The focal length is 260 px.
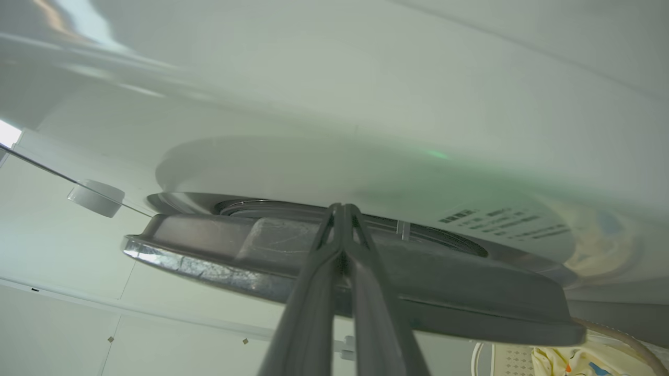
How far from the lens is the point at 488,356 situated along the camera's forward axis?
17.74 inches

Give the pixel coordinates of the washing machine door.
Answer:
[219,245]

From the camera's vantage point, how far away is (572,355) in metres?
0.370
